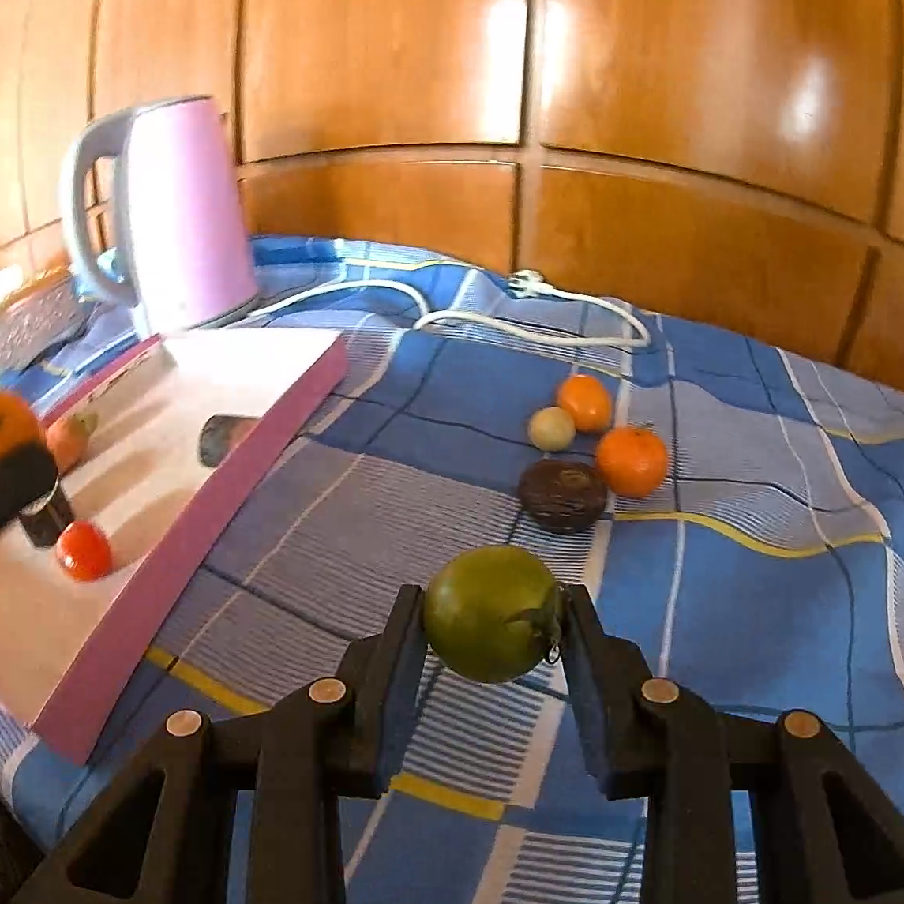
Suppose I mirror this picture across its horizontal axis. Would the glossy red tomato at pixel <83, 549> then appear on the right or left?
left
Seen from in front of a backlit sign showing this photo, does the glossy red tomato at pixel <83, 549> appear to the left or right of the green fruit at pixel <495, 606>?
left
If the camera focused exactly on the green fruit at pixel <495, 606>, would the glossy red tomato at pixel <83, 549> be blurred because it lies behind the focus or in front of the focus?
behind the focus
